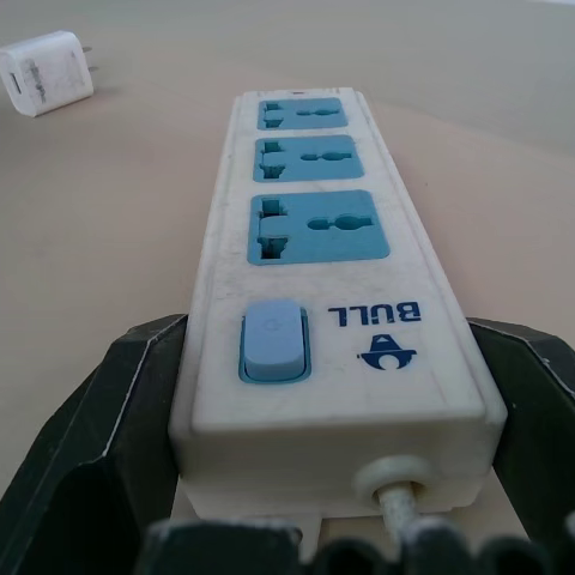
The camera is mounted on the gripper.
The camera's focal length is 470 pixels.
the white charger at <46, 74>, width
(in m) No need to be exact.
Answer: The white charger at <46, 74> has a width of 0.05 m.
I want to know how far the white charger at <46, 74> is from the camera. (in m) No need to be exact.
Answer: Measured from the camera, the white charger at <46, 74> is 0.29 m away.
